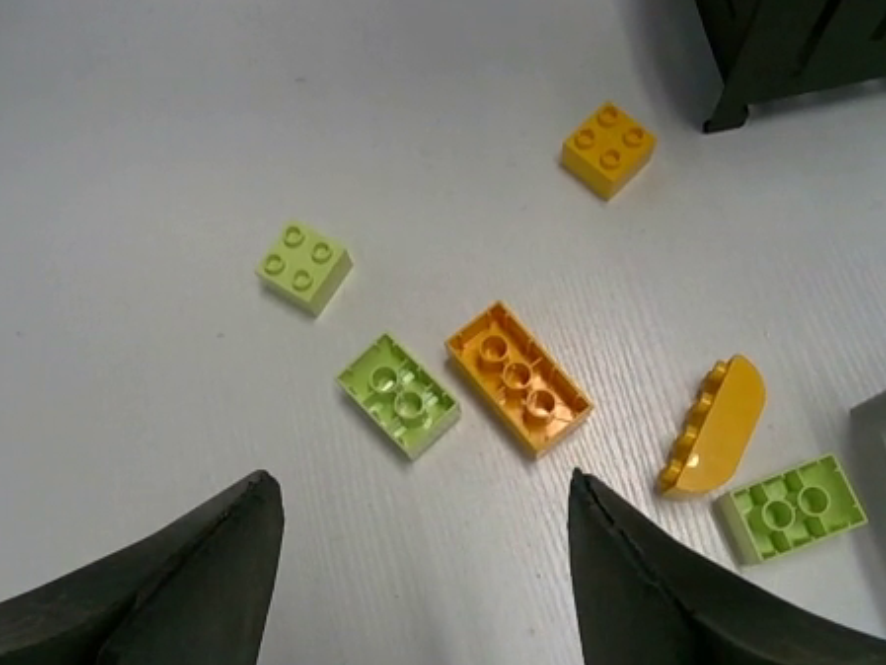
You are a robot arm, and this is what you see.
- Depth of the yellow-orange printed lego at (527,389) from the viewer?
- around 13 in
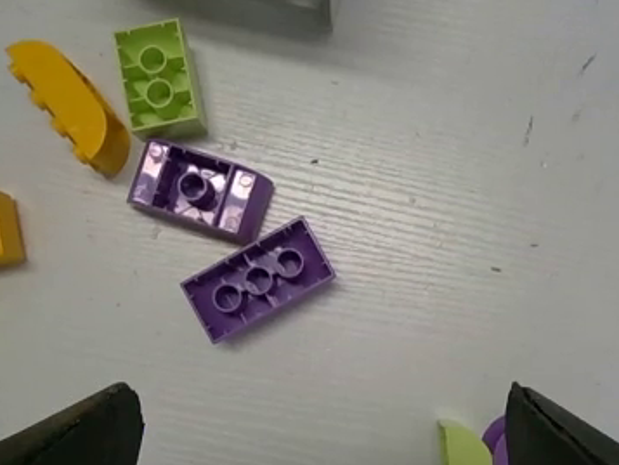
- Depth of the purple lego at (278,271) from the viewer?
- around 12 in
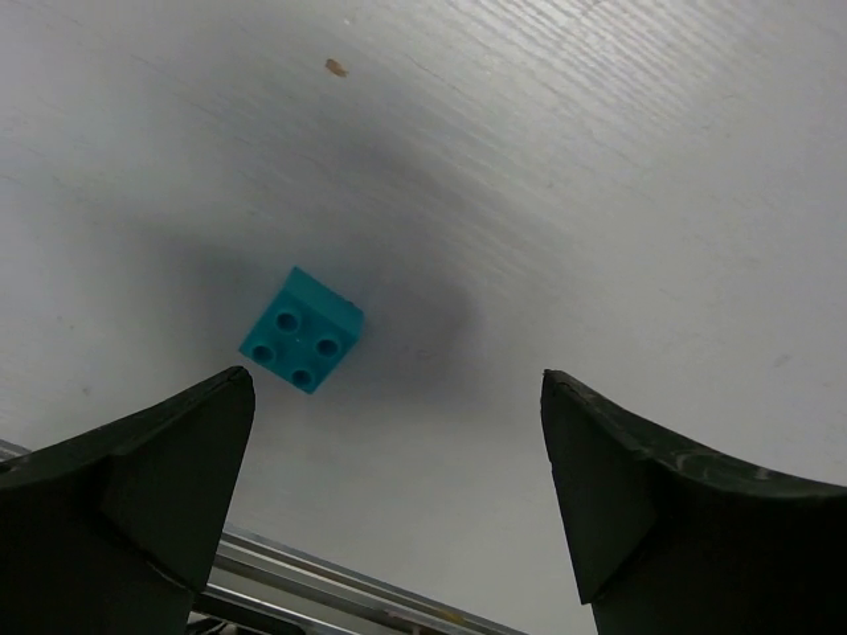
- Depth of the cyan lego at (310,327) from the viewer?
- around 7 in
